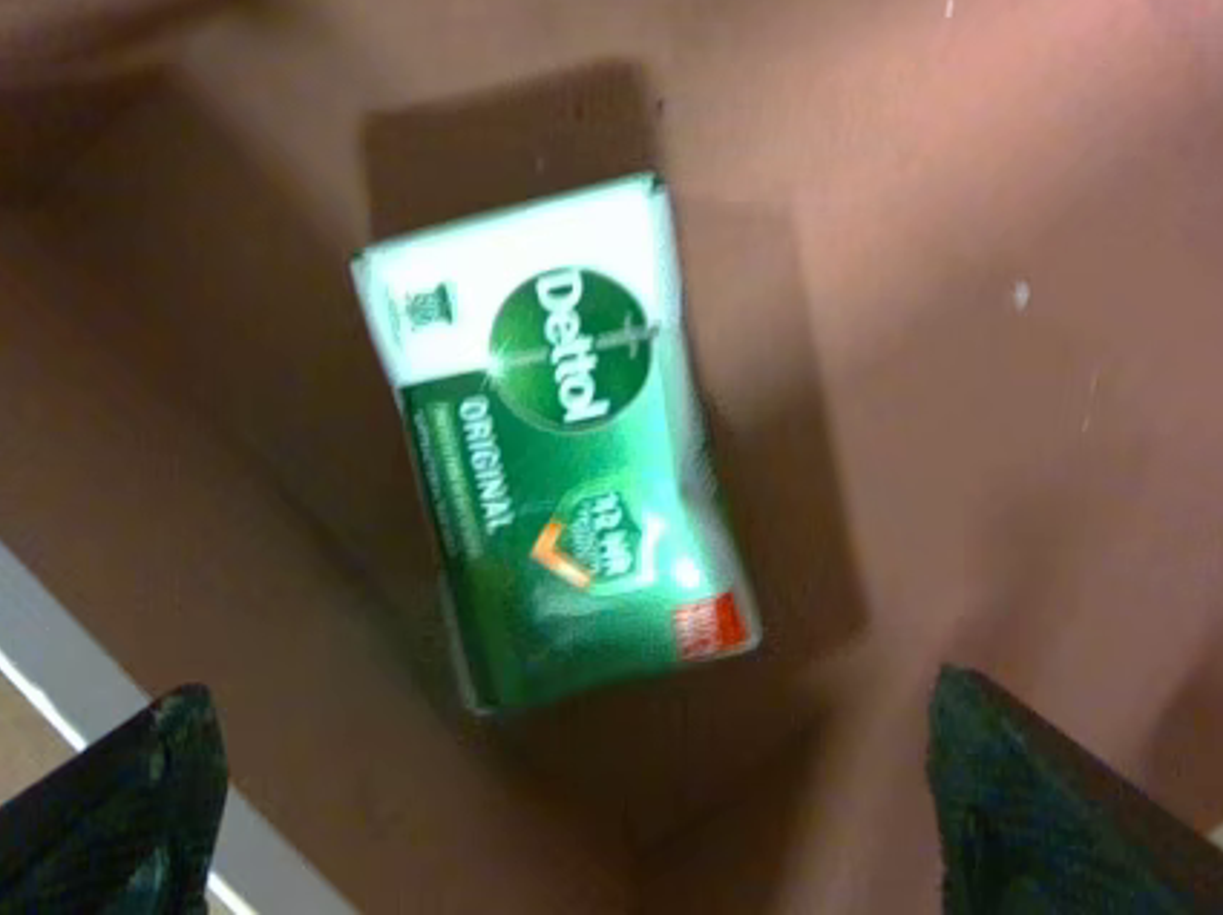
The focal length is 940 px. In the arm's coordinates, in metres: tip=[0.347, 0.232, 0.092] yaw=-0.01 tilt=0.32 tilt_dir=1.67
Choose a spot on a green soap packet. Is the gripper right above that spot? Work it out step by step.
Green soap packet: pixel (551, 441)
Going straight down, the gripper lands at: (557, 550)
Error right in the image ≈ -0.001 m
Error up in the image ≈ 0.020 m
Image right, in the arm's axes = (cos(yaw), sin(yaw)) = (cos(-0.01), sin(-0.01)) = (1.000, -0.010)
Image up, in the arm's axes = (-sin(yaw), cos(yaw)) = (0.010, 1.000)
Move = error right × image right + error up × image up = -0.001 × (1.000, -0.010) + 0.020 × (0.010, 1.000) = (-0.001, 0.020) m
Target = tip + move = (0.347, 0.232) + (-0.001, 0.020) = (0.346, 0.252) m
Distance to move = √((-0.001)² + 0.020²) = 0.02002 m
Lined up (within 0.02 m)? 0.02002 ≥ 0.02, so no
